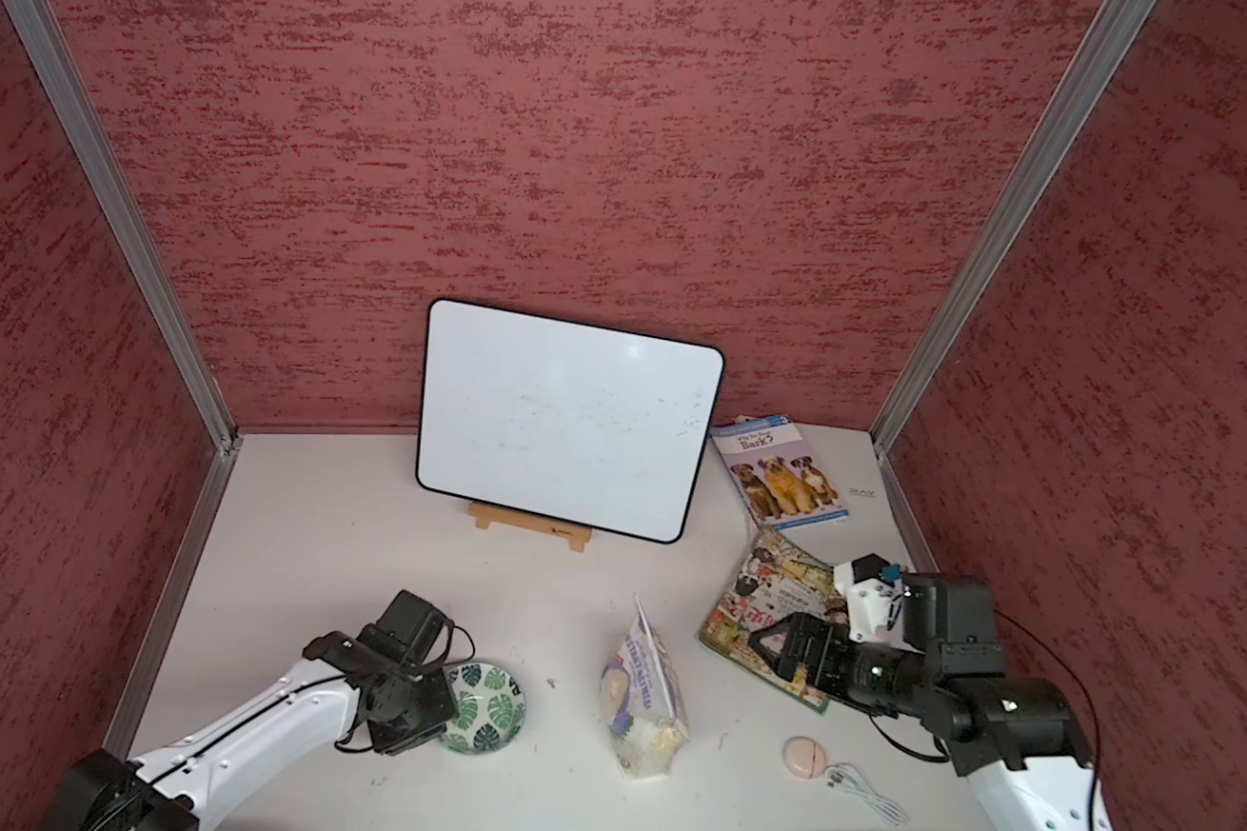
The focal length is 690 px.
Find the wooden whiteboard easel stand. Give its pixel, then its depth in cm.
(579, 539), 105.1 cm
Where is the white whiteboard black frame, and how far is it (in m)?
(596, 432), 0.975 m
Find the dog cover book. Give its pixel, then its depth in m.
(783, 485), 1.131 m
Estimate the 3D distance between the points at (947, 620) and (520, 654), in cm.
54.8
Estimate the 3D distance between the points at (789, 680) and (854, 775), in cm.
28.5
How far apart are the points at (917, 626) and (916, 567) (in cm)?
56.3
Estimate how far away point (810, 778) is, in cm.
84.9
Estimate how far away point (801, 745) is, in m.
0.874
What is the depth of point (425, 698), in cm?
75.9
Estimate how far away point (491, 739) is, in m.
0.859
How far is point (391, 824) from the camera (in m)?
0.825
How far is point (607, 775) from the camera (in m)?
0.861
